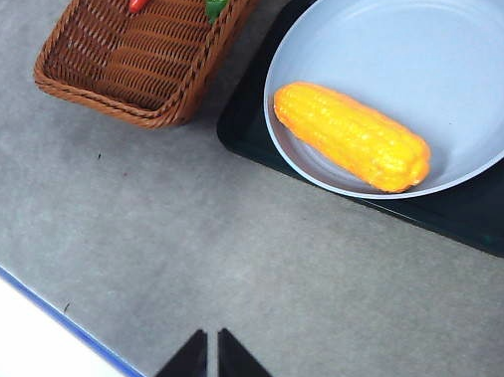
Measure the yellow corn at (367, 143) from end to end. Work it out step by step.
Physical size ≈ 12.9 cm
Endpoints: (278, 90), (424, 177)
Apparent size = √((424 - 278)² + (177 - 90)²) = 170 px
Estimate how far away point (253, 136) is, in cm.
39.6
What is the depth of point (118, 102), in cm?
38.3
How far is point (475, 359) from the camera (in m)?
0.283
